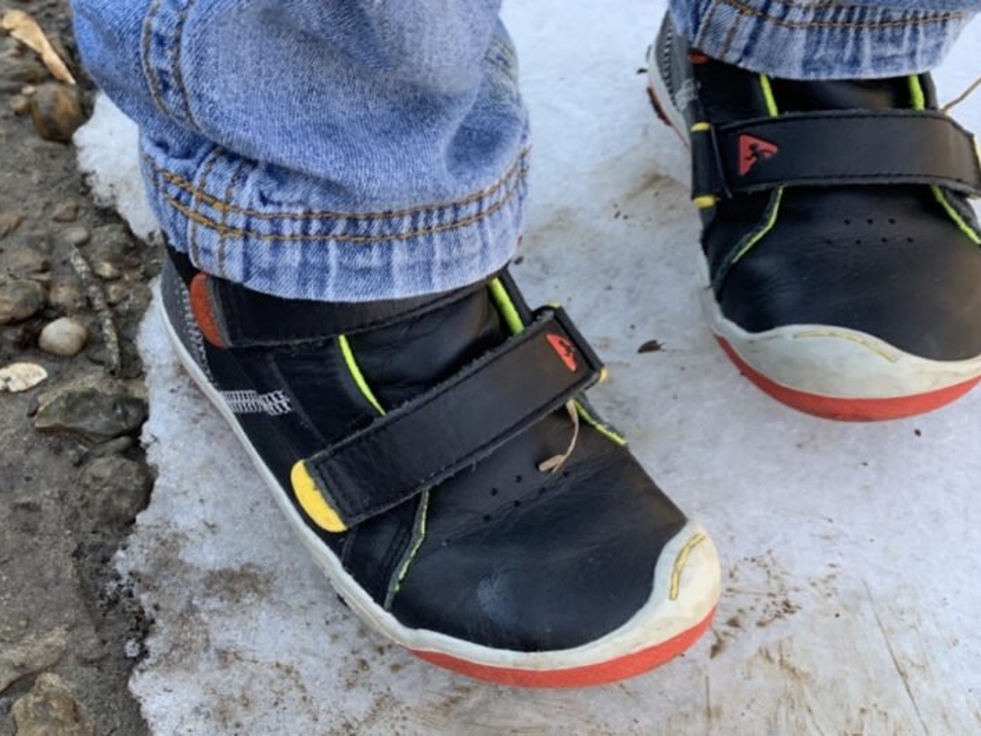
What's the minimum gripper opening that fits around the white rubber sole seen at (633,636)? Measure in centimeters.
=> About 6.3 centimeters
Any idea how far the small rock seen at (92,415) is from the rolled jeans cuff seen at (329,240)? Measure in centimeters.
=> About 12.3 centimeters
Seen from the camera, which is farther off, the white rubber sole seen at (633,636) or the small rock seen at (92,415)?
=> The small rock
